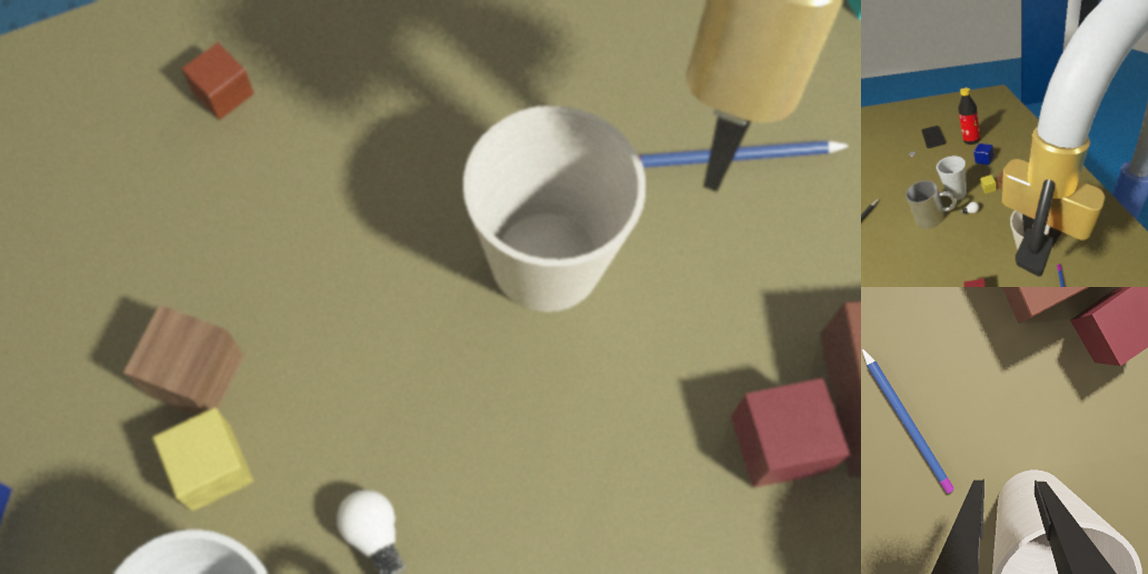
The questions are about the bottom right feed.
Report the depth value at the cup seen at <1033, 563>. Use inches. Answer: About 8.4 in.
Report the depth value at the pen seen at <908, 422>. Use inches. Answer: About 7.8 in.
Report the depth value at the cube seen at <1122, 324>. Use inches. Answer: About 6.6 in.
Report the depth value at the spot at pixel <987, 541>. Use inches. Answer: About 9.7 in.
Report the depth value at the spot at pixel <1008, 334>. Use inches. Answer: About 7.7 in.
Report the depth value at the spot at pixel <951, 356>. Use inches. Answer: About 7.7 in.
